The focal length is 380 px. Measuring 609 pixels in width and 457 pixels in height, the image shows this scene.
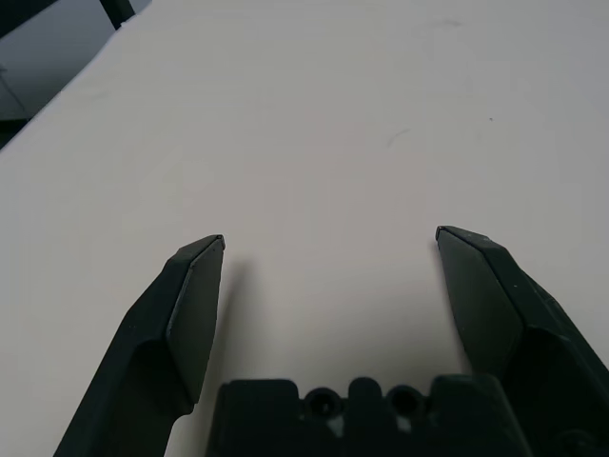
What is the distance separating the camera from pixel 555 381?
69 millimetres

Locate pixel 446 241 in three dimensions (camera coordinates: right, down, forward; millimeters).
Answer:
(44, 3, 117)

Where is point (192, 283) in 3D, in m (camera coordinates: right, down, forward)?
(-0.027, 0.013, 0.092)

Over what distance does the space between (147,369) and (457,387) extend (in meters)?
0.058

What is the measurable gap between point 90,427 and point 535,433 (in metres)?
0.082

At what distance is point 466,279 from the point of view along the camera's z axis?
10.2 cm

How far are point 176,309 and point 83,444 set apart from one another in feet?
0.097

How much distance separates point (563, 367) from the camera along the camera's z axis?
0.221 feet

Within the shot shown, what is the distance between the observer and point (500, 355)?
0.081 metres

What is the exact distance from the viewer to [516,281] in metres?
0.083

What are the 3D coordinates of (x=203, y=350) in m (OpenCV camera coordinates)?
(-0.026, 0.031, 0.097)

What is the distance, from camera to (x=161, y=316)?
0.079 meters

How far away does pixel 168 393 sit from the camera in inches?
3.24

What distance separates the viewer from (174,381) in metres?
0.081

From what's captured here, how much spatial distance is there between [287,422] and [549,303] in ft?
0.192

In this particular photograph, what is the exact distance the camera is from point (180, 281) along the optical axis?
0.089 metres

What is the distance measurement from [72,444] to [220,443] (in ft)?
0.076
